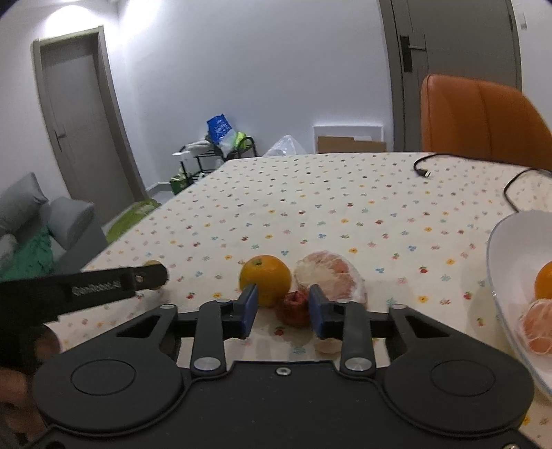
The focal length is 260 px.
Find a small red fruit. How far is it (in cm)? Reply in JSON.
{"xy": [295, 307], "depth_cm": 16.2}
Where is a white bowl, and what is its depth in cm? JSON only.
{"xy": [500, 263], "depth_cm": 13.5}
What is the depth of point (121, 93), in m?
1.95
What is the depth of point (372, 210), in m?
0.28
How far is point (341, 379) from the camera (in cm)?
5.2
